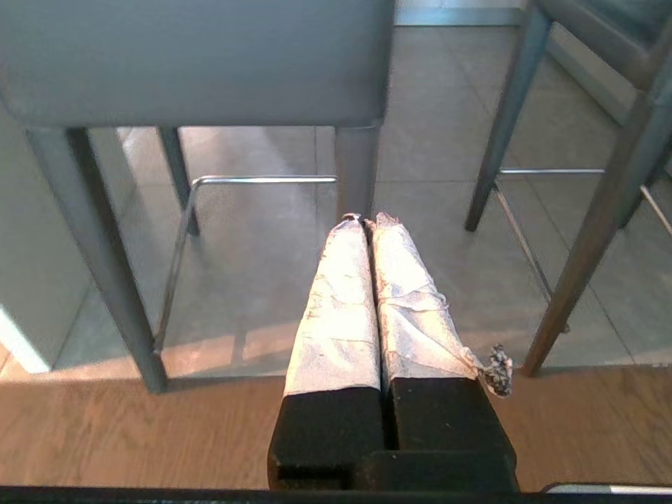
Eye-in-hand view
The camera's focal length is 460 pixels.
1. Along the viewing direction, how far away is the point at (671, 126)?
52.1 centimeters
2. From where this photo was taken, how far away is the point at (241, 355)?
87.4 centimeters
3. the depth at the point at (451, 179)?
130.4 centimeters
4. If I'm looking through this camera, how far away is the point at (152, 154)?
138.1 centimeters
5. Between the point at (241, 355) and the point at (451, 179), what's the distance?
78.6 centimeters
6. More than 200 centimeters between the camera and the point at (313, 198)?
nope
